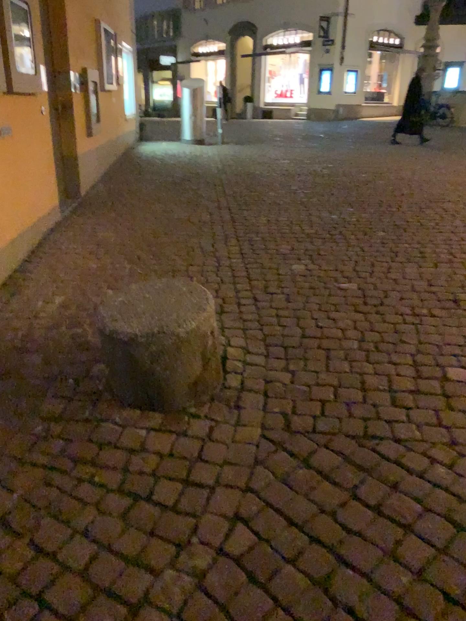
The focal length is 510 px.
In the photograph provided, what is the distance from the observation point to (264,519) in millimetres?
1596

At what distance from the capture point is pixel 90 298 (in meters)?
3.03

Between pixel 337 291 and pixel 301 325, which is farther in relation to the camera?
pixel 337 291

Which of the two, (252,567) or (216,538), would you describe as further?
(216,538)

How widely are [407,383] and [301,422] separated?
1.82ft

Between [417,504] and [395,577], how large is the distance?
10.9 inches

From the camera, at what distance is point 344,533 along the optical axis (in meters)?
1.52

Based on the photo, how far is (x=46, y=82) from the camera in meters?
3.94

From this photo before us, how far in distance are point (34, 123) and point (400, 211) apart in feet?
11.0

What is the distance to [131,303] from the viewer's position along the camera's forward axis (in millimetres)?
2121

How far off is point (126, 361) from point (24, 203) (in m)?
2.07

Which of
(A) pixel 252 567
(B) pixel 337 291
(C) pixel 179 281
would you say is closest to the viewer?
(A) pixel 252 567

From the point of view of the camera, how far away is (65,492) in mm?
1695

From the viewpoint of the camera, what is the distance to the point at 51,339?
2.57 m

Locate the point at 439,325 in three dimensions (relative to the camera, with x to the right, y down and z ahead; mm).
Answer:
(1108, 114, 2732)

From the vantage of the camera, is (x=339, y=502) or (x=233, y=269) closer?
(x=339, y=502)

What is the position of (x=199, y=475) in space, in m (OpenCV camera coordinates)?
(-0.11, 0.60, 1.77)

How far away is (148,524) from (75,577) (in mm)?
255

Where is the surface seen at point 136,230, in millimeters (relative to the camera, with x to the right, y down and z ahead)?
(-824, -628, 4383)

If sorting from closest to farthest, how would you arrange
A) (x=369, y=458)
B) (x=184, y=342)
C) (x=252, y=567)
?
1. (x=252, y=567)
2. (x=369, y=458)
3. (x=184, y=342)

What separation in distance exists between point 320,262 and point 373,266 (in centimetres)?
37

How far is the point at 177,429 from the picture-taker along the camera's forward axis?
199cm

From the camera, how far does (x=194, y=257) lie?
3.79 meters
